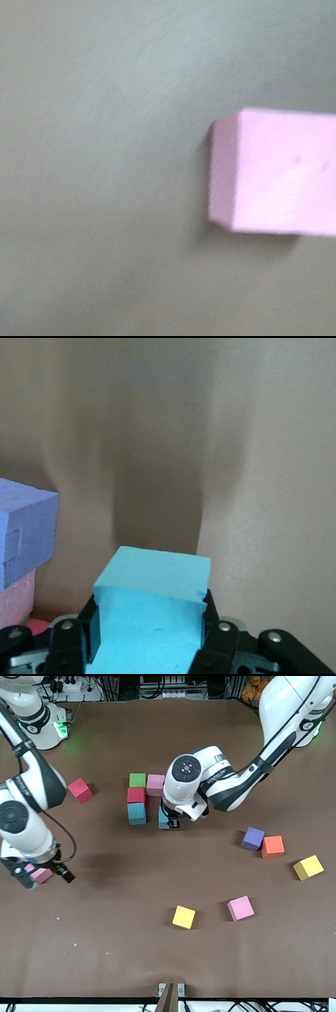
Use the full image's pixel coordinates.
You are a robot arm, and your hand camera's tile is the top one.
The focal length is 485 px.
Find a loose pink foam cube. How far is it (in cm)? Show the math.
Pixel: (285, 171)
Opposite edges: (280, 234), (286, 111)
Apparent span = √((286 - 280)² + (234 - 111)²) = 123 px
Real span ≈ 6.2 cm
Distance = focal length × real span / apparent span = 485 × 6.2 / 123 = 24.4 cm
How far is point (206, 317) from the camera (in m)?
0.295
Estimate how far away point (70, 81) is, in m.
0.289
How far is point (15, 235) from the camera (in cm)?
29.1
